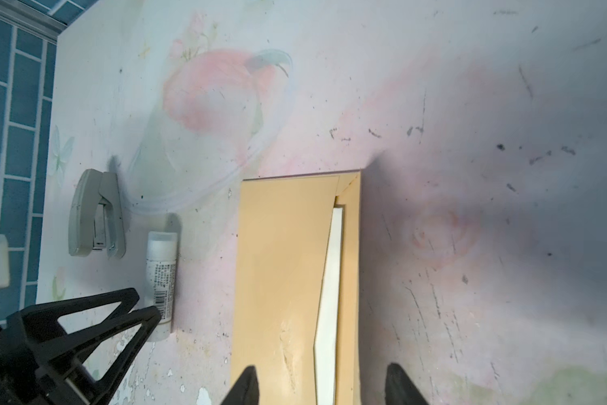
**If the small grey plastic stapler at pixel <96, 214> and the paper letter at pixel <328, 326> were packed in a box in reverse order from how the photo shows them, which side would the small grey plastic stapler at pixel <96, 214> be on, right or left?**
Right

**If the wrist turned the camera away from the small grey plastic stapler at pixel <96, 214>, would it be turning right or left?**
Right

